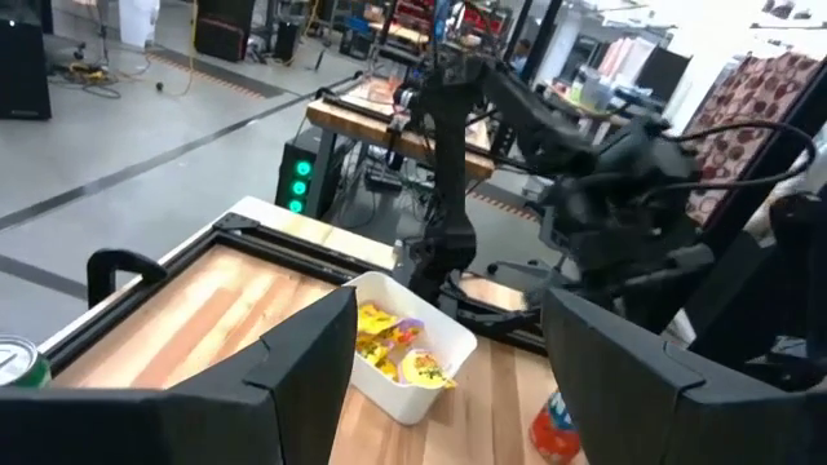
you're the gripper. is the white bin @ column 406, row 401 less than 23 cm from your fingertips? nope
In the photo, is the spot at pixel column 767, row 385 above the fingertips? nope
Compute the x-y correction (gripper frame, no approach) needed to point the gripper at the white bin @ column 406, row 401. left by 2.3 cm, then down by 29.9 cm
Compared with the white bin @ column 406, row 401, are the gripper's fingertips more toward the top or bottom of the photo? top
